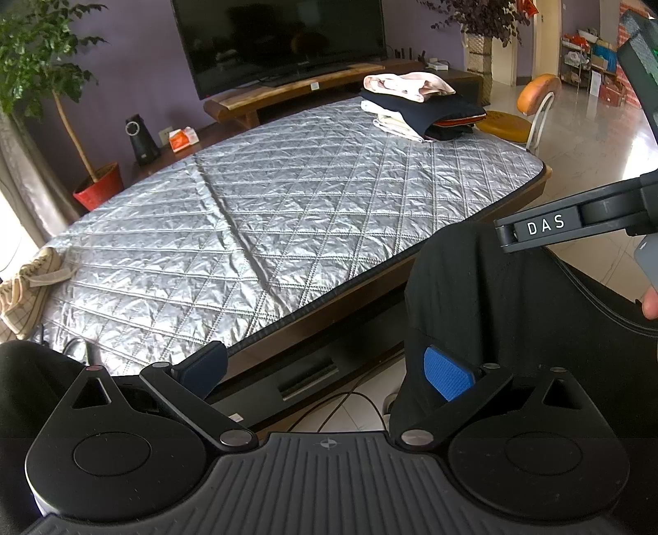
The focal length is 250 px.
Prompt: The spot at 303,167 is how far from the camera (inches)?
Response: 17.3

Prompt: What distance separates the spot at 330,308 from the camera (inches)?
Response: 11.1

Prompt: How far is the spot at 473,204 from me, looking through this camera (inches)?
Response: 12.3

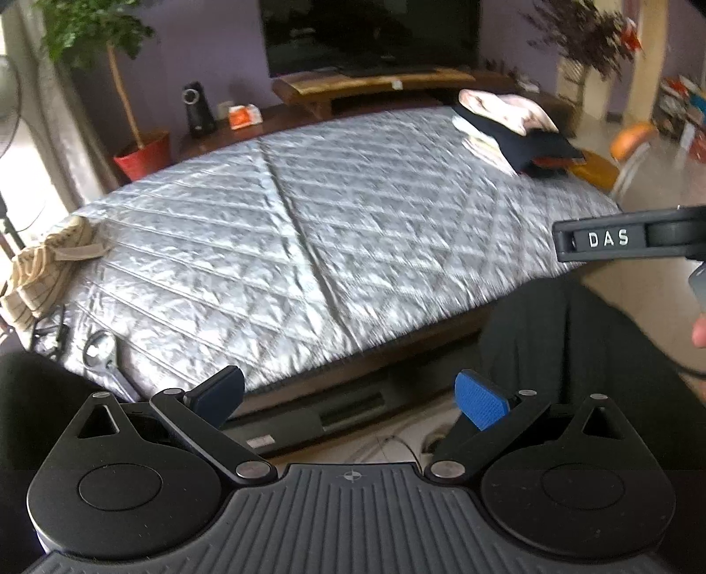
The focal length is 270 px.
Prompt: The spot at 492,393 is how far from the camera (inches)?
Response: 3.8

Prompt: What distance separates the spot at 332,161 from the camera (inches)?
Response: 19.1

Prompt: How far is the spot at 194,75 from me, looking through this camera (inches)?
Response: 30.9

